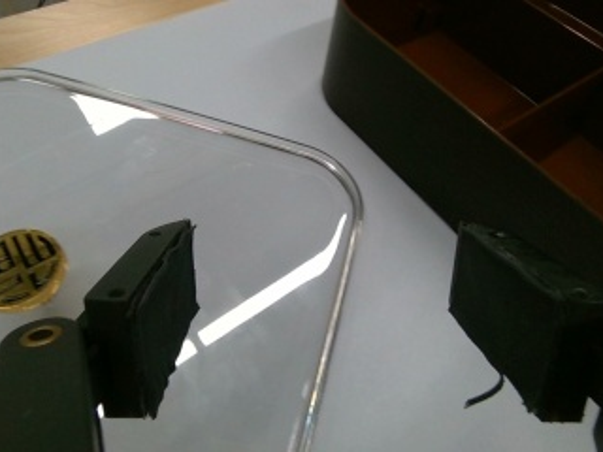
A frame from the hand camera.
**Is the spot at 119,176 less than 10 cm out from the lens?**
No.

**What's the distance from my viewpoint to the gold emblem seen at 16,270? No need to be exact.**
Approximately 15 cm.

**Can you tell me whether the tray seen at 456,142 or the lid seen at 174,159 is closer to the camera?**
The tray.

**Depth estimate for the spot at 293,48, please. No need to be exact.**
Approximately 30 cm.

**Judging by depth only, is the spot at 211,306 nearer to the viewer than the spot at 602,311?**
No.

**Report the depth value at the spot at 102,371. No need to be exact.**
Approximately 7 cm.

